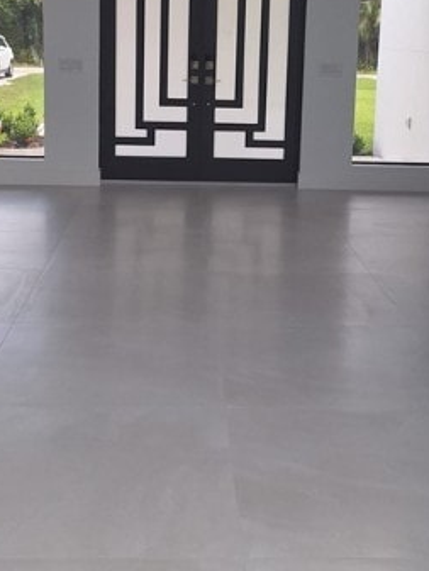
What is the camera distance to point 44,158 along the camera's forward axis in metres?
6.88

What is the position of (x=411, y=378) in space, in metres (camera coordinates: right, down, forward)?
(0.80, 0.37, 3.27)

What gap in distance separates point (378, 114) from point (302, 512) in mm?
5338

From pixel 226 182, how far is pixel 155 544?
5.14 m

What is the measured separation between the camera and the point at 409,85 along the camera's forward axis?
715 centimetres

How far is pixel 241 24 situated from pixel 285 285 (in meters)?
3.24

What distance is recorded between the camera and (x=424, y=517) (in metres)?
2.36

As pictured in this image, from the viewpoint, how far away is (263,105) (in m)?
6.90

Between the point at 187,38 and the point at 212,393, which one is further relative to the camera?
the point at 187,38

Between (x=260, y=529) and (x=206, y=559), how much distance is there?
8.0 inches

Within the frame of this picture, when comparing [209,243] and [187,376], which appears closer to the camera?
[187,376]

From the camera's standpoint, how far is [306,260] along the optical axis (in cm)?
490

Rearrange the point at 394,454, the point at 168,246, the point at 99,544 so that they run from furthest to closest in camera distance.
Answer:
1. the point at 168,246
2. the point at 394,454
3. the point at 99,544

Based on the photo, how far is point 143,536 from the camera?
88.1 inches

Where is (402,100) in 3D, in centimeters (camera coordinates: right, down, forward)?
(177, -174, 717)

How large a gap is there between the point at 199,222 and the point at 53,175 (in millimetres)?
1839

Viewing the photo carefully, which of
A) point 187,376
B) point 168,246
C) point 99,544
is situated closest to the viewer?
point 99,544

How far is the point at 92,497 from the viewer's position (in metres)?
2.41

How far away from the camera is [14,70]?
675cm

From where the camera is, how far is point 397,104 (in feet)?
23.5

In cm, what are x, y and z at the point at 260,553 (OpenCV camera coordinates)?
(12, 69, 219)

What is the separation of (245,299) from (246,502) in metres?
1.84

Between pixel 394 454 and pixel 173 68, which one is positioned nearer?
pixel 394 454
